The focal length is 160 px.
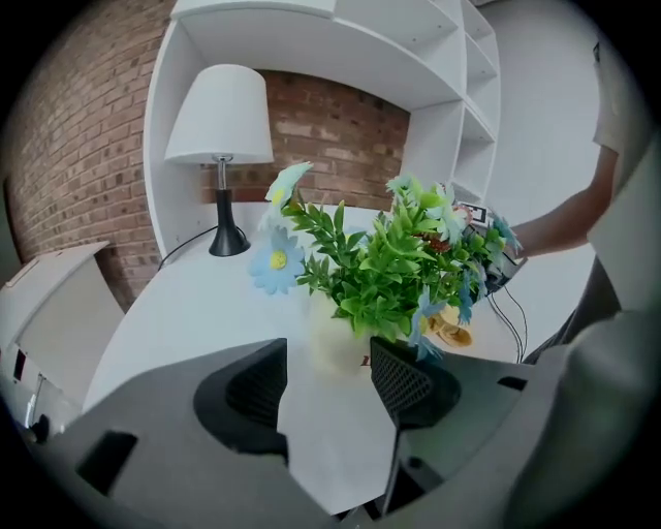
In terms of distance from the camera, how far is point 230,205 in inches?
11.71

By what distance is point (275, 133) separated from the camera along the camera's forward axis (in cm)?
41.6

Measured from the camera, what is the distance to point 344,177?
569 millimetres

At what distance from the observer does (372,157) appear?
557 mm

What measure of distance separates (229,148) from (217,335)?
256 mm

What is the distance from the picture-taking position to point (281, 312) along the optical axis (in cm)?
20.8

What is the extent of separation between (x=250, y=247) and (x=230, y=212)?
9.5 cm

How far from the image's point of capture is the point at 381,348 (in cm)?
8.1

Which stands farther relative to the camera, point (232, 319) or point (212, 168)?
point (212, 168)

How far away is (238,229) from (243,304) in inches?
8.15

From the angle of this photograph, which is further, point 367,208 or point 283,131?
point 367,208

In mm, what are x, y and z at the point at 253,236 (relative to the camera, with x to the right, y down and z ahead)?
(-220, -79, 415)

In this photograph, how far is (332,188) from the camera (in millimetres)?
577

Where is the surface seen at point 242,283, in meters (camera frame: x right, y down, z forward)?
(-0.152, 0.034, 0.245)

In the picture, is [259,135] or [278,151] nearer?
[259,135]

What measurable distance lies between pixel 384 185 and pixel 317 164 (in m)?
0.315

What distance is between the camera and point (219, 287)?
0.740ft
